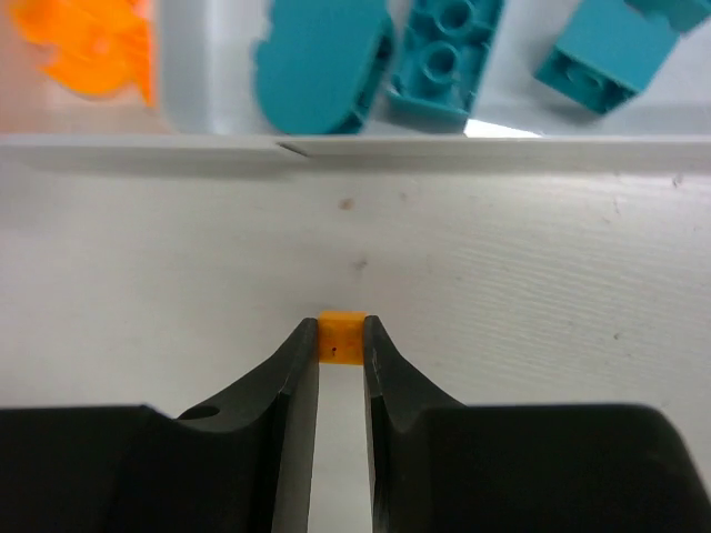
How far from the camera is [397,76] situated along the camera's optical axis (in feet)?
0.505

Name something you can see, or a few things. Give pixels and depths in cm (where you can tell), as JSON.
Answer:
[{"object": "orange lego", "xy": [341, 340], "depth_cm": 14.2}, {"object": "tray", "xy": [444, 152]}, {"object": "worktop", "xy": [500, 278], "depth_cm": 18.3}]

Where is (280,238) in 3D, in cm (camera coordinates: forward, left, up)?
(19.9, 3.5, 1.4)

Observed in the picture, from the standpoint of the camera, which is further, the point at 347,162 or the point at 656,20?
the point at 347,162

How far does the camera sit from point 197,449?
0.042 meters

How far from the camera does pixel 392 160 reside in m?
0.185

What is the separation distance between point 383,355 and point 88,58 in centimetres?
19.5

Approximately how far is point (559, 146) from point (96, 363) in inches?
9.41

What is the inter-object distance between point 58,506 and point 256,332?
180mm

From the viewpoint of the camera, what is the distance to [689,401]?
174 millimetres

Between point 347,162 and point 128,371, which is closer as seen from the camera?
point 347,162

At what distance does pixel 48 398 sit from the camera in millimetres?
234

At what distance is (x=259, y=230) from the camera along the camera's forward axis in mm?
200

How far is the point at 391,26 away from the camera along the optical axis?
151 millimetres

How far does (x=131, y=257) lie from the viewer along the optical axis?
0.214m

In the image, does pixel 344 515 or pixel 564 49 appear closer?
pixel 564 49

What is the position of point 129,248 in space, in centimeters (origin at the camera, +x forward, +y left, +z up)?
(21.4, 11.2, 1.1)

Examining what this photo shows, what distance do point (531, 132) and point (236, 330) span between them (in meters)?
0.155
